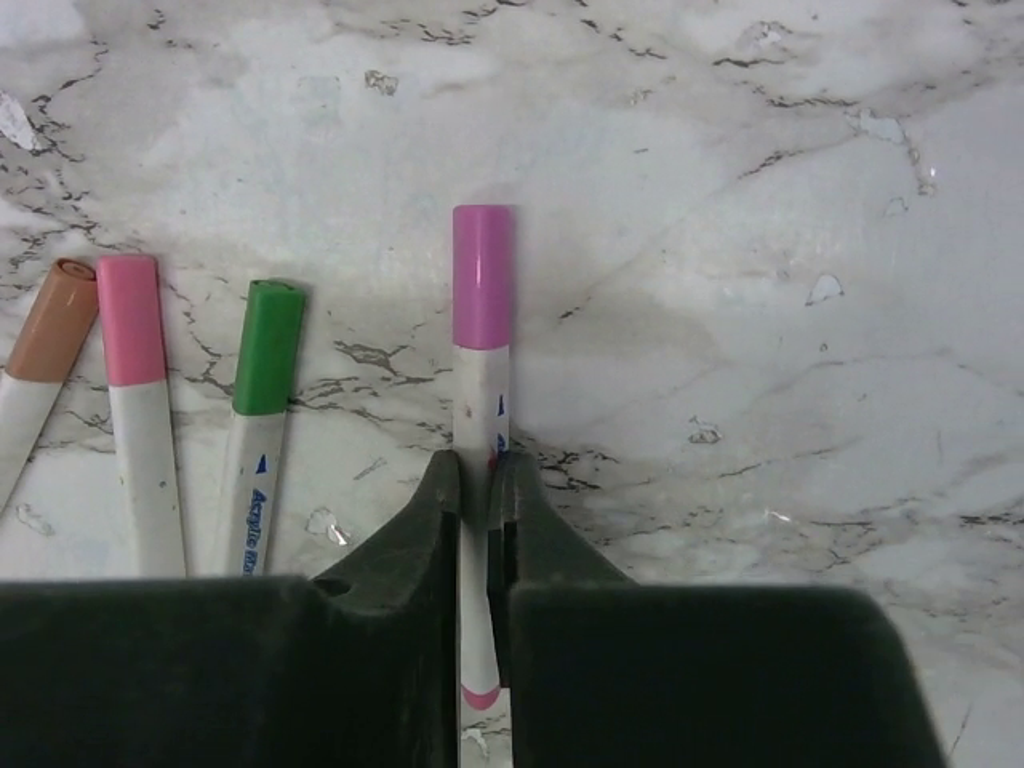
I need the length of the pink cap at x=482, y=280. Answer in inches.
roughly 1.2 inches
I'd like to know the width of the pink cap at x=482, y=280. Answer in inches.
roughly 0.5 inches
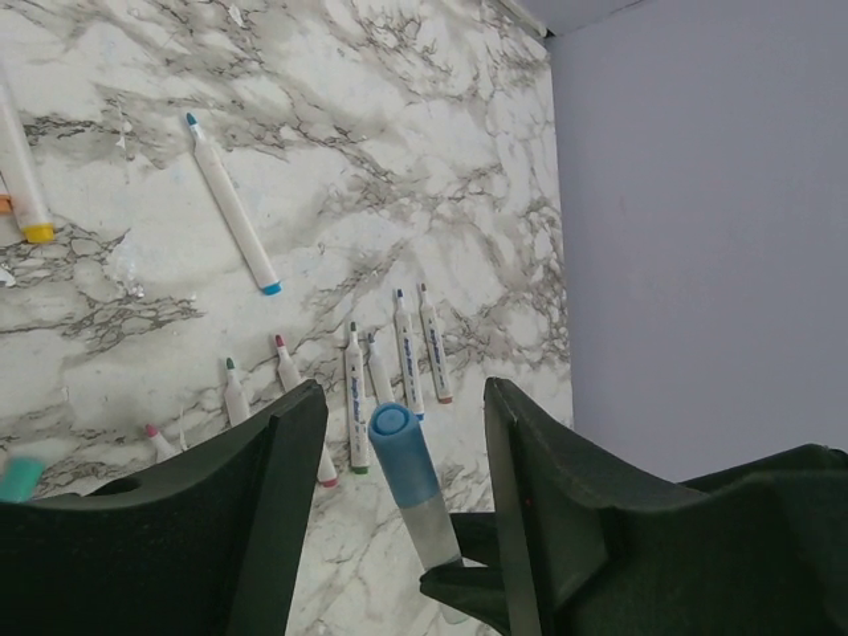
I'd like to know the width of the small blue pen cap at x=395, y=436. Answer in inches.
roughly 0.5 inches
